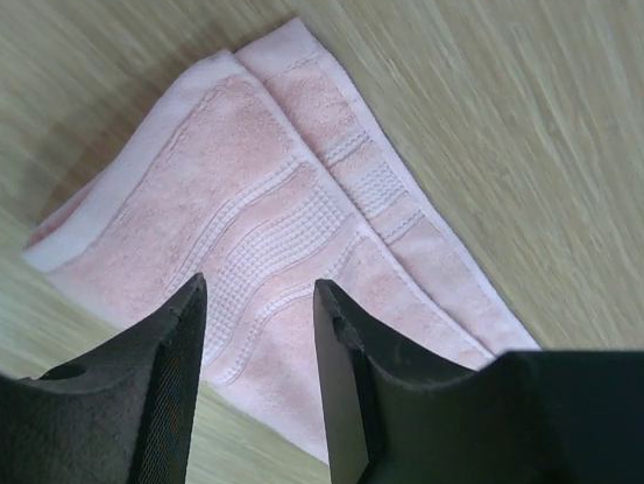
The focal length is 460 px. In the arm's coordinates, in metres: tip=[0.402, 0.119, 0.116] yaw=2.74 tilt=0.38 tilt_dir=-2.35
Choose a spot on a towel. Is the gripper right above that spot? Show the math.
Towel: pixel (245, 183)
Going straight down, the gripper lands at: (236, 169)
Offset right in the picture ≈ 0.004 m
Offset up in the picture ≈ -0.009 m
Picture right, in the arm's axes = (cos(yaw), sin(yaw)) = (cos(2.74), sin(2.74)) = (-0.920, 0.391)
Picture up, in the arm's axes = (-sin(yaw), cos(yaw)) = (-0.391, -0.920)
Move = offset right × picture right + offset up × picture up = 0.004 × (-0.920, 0.391) + (-0.009) × (-0.391, -0.920) = (0.000, 0.010) m
Goal = tip + move = (0.402, 0.119) + (0.000, 0.010) = (0.402, 0.129) m
Distance to move = √(0.000² + 0.010²) = 0.010 m
Lined up (within 0.02 m)? 0.010 < 0.02, so yes
